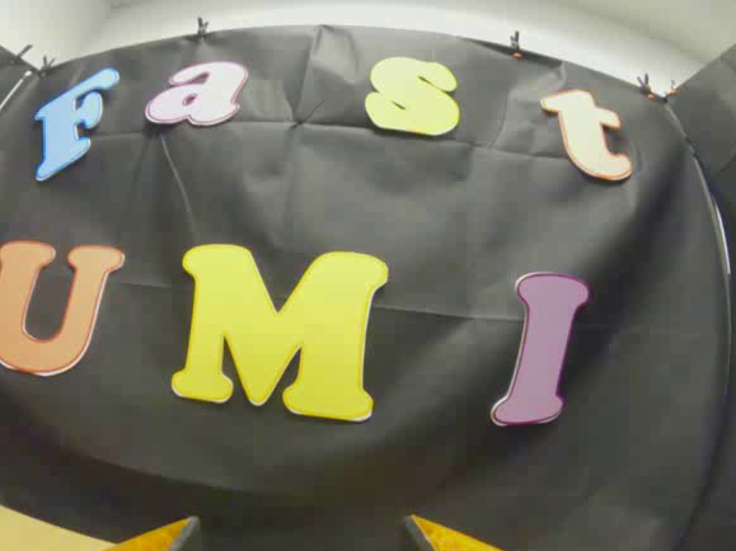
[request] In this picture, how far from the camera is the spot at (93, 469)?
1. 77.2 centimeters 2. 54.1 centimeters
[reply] 2
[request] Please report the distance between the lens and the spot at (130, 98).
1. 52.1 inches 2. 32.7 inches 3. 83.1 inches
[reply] 2
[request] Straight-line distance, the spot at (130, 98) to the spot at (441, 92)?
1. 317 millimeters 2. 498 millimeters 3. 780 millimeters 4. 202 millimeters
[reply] 3
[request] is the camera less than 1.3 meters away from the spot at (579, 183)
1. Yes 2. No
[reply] 1
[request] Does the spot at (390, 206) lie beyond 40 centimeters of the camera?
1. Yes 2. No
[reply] 1
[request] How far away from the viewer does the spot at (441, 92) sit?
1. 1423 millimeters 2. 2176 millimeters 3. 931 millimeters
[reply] 3
